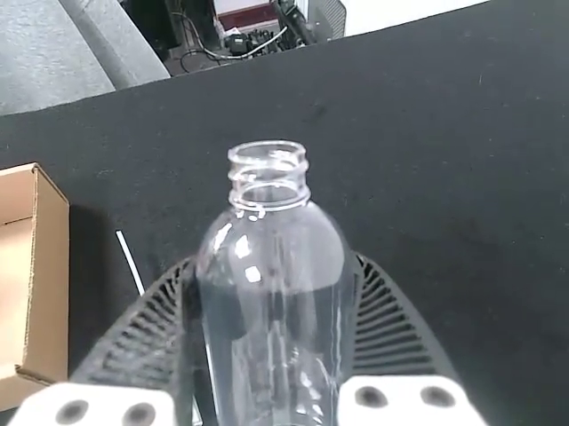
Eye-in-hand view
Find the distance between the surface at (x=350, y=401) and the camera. ~7.7 centimetres.
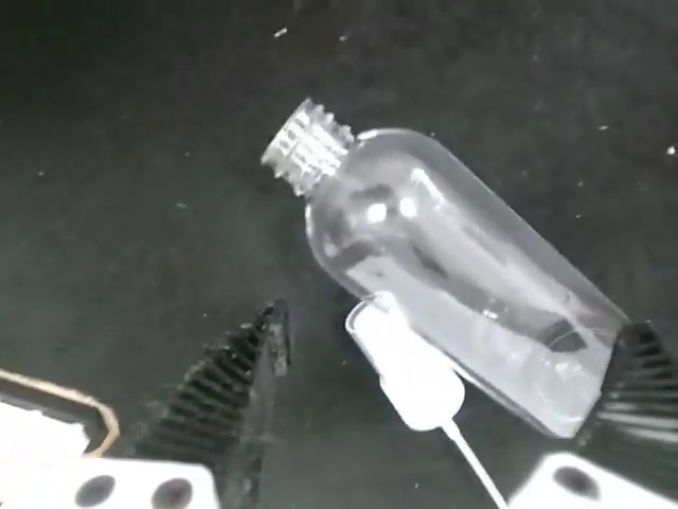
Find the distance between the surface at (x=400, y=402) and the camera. ~16.0 centimetres.
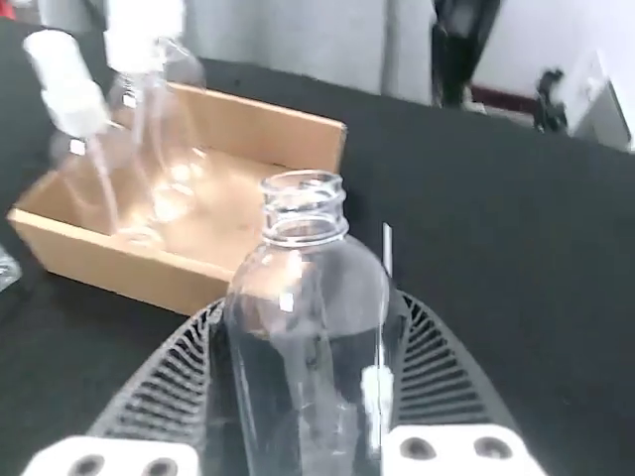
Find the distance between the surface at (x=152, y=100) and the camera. ~26.0 centimetres.
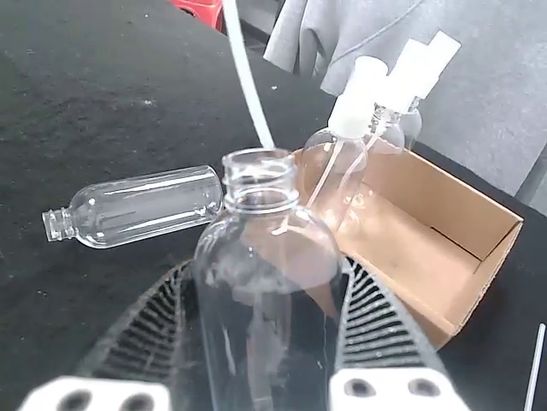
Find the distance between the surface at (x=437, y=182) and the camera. ~31.3 centimetres.
